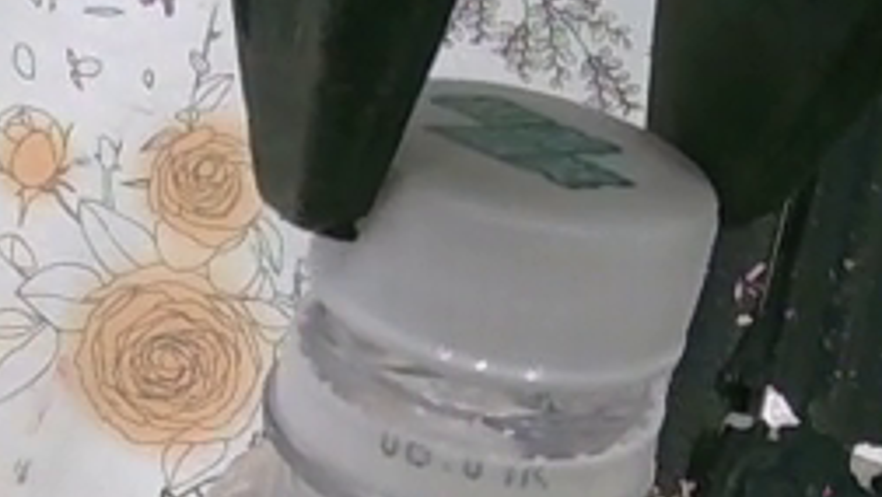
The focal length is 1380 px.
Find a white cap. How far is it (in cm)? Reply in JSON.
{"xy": [530, 246], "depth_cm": 9.3}
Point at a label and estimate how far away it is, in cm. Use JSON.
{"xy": [516, 134], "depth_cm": 10.1}
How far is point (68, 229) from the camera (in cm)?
29.8
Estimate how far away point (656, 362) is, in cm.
10.1
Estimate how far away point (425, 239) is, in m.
0.095
